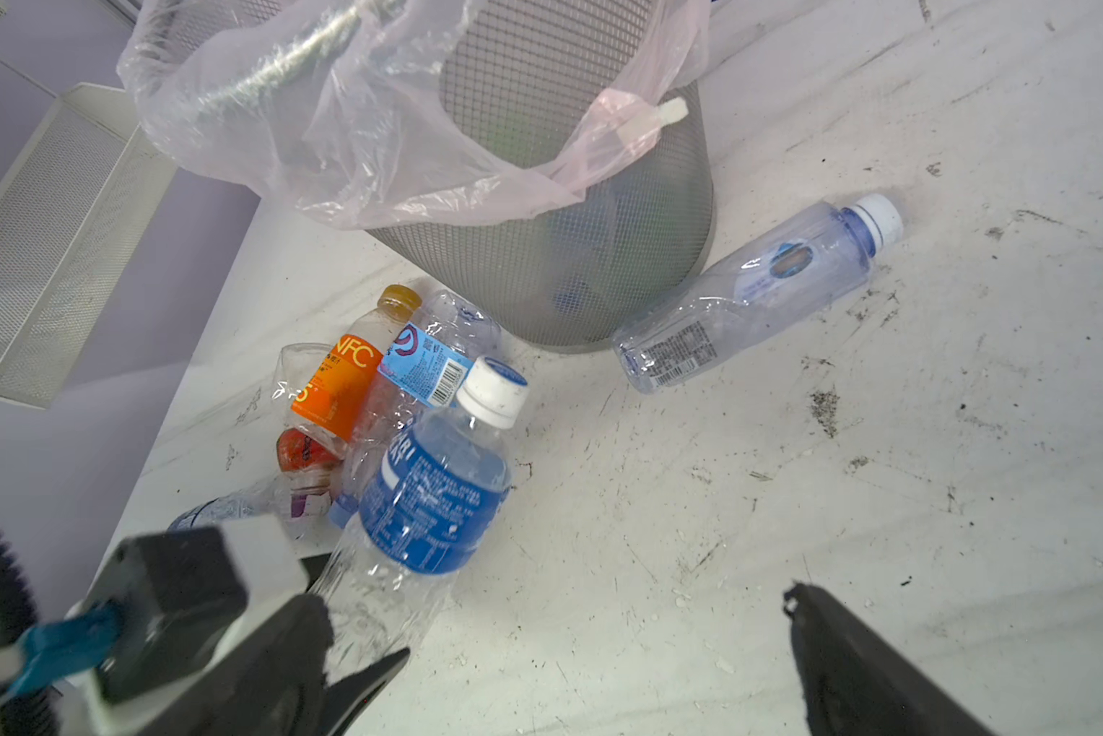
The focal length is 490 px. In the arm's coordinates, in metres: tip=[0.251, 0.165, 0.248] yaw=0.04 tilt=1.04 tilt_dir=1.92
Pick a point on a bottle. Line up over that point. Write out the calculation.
Bottle: at (803, 264)
Spot straight below the gripper: (737, 615)
Gap right in the image ≈ 0.076 m
Gap up in the image ≈ 0.173 m
Image right, in the arm's axes = (cos(yaw), sin(yaw)) = (cos(0.04), sin(0.04)) = (0.999, 0.040)
Image up, in the arm's axes = (-sin(yaw), cos(yaw)) = (-0.040, 0.999)
Move = gap right × image right + gap up × image up = 0.076 × (0.999, 0.040) + 0.173 × (-0.040, 0.999) = (0.069, 0.176) m
Goal = tip + move = (0.251, 0.165) + (0.069, 0.176) = (0.320, 0.341) m
Length of the move = √(0.069² + 0.176²) = 0.189 m
Lined up before moving (within 0.02 m)? 0.189 ≥ 0.02, so no
